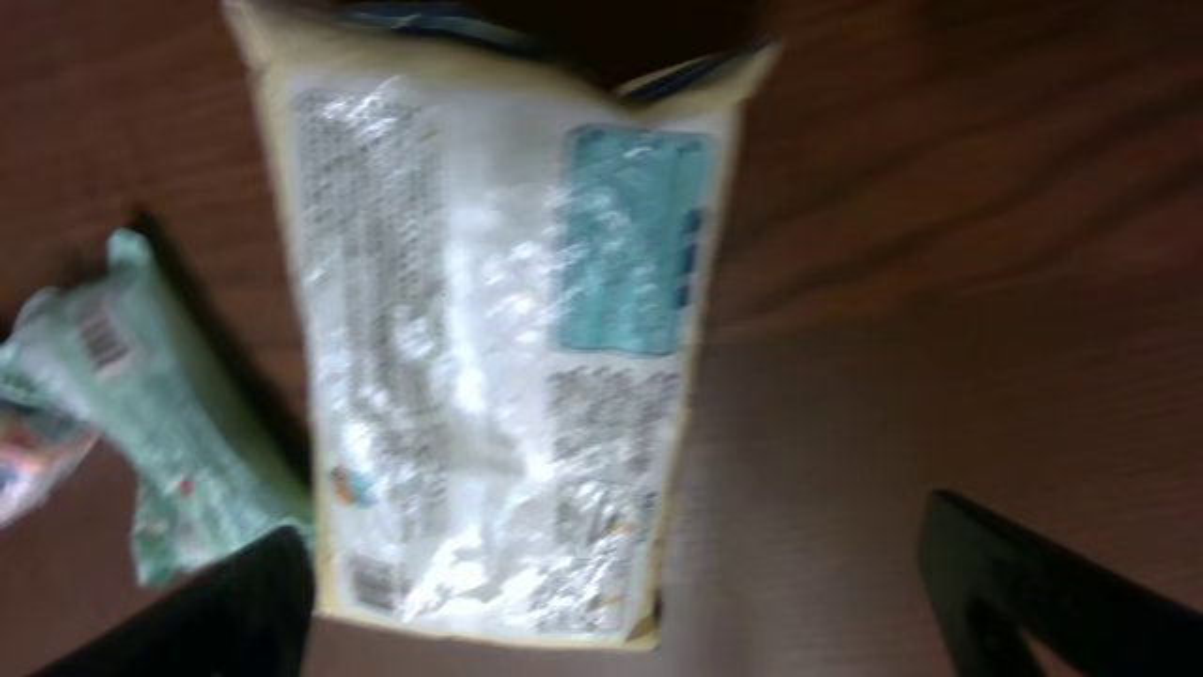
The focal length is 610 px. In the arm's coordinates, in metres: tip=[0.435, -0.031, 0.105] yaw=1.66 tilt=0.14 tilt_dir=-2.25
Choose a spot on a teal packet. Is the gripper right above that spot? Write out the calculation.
Teal packet: pixel (109, 348)
Going straight down, the gripper lands at: (625, 376)
Gap right in the picture ≈ -0.169 m
Gap up in the picture ≈ -0.005 m, after correcting for the viewing angle (in raw pixels, the point is above the landing spot)
Picture right, in the arm's axes = (cos(yaw), sin(yaw)) = (cos(1.66), sin(1.66)) = (-0.089, 0.996)
Picture up, in the arm's axes = (-sin(yaw), cos(yaw)) = (-0.996, -0.089)
Move = gap right · picture right + gap up · picture up = -0.169 · (-0.089, 0.996) + (-0.005) · (-0.996, -0.089) = (0.020, -0.168) m
New position = tip + move = (0.435, -0.031) + (0.020, -0.168) = (0.455, -0.199) m
Length of the move = √(0.020² + (-0.168)²) = 0.169 m
Lined up (within 0.02 m)? 0.169 ≥ 0.02, so no
